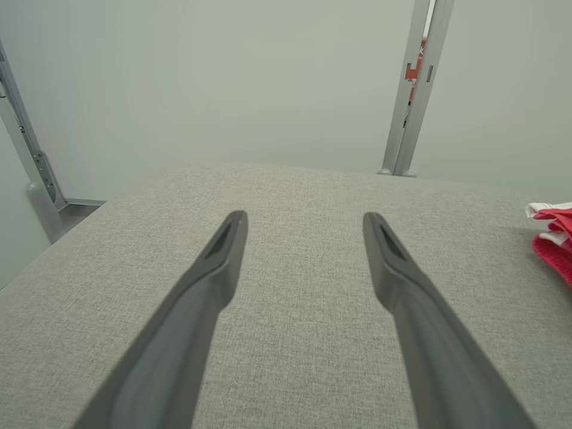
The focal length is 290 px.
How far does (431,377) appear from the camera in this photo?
0.06m

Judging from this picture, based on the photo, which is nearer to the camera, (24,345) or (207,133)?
(24,345)

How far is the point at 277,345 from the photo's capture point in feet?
0.69

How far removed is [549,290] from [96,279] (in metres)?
0.40

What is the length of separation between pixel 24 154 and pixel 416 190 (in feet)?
2.57

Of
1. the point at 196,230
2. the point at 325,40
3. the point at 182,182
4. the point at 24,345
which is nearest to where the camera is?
the point at 24,345

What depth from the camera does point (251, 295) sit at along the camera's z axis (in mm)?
244

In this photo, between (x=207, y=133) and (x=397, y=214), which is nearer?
(x=397, y=214)

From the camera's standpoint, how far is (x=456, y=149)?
0.71m

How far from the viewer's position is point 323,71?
65.4 cm

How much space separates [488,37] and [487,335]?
654 millimetres

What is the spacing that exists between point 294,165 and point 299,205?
0.45 m

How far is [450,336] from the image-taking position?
0.06 m

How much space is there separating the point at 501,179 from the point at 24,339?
0.94 metres

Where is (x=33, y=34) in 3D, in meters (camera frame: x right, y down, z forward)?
(-0.599, -0.426, 0.664)

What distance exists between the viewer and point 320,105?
696 millimetres

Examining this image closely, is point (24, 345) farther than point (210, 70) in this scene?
No

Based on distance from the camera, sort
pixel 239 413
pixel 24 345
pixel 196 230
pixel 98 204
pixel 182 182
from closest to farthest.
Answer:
pixel 239 413 → pixel 24 345 → pixel 196 230 → pixel 182 182 → pixel 98 204

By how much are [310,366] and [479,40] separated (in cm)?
72.8

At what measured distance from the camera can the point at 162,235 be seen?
31.4 centimetres

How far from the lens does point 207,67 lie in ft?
2.21

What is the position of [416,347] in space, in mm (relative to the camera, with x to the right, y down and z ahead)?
(29, 30, 64)

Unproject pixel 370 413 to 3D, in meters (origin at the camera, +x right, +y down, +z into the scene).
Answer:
(0.052, 0.121, 0.176)
